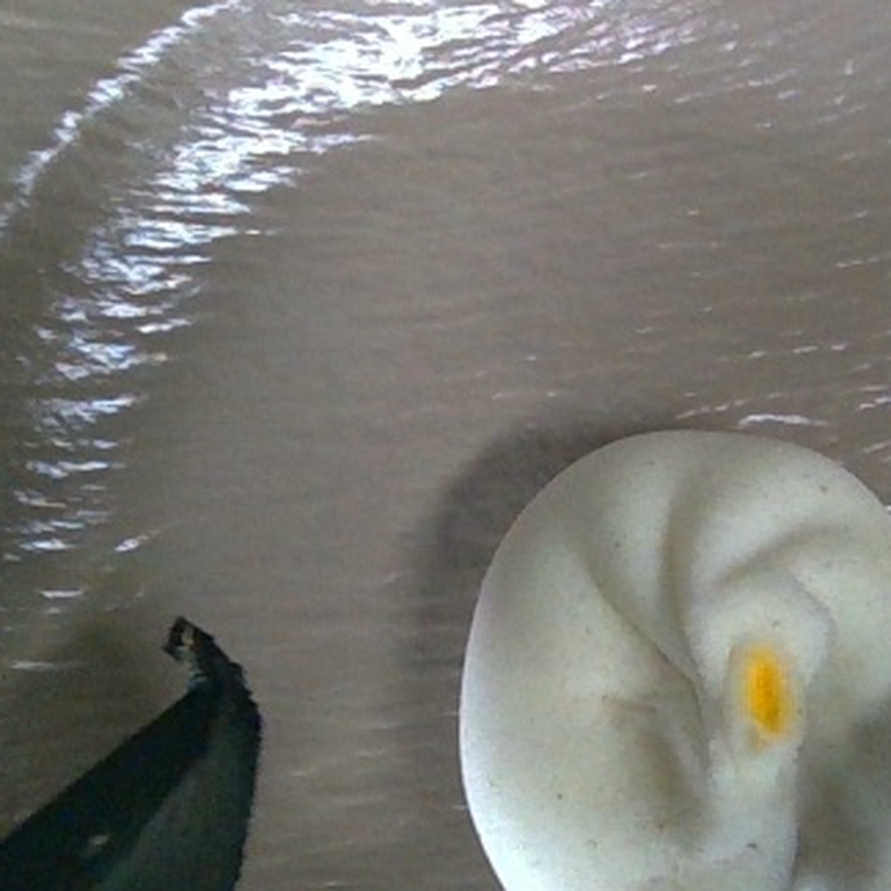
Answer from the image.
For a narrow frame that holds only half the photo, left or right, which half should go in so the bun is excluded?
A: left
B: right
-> A: left
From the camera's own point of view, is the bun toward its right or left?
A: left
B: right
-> B: right
